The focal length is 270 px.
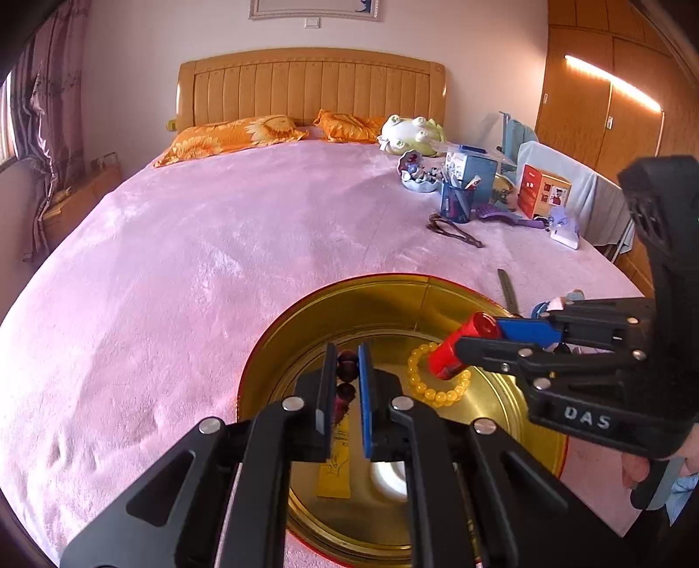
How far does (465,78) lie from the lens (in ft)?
4.554

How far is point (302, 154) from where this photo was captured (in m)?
0.943

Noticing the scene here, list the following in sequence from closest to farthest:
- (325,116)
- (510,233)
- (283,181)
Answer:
(510,233) < (283,181) < (325,116)

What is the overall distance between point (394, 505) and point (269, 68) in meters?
1.903

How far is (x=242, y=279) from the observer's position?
1.247ft

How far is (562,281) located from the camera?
45.4 centimetres

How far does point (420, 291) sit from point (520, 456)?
245 millimetres

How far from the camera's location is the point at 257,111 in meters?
1.330

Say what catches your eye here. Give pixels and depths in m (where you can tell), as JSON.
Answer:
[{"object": "small red-capped jar", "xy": [446, 355], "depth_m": 0.162}, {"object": "white cup", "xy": [389, 476]}, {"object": "pen cup", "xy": [457, 203], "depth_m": 0.613}, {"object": "yellow card", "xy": [337, 463]}, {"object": "dark red bead bracelet", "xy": [347, 363]}, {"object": "plush toy", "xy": [411, 131], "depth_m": 1.036}]

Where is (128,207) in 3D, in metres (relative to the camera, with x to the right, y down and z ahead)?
(-0.681, -0.247, 0.602)

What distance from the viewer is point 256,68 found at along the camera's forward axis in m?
1.169

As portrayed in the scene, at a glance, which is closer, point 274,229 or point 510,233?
point 274,229

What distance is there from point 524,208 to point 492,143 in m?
1.506

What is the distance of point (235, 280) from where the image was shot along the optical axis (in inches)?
14.86

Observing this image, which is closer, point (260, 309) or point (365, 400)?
point (365, 400)

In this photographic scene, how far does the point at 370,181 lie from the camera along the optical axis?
2.398 ft

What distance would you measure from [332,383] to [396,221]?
20.00 inches

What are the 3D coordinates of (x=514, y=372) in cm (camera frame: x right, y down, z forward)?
(8.2, 4.2, 10.8)
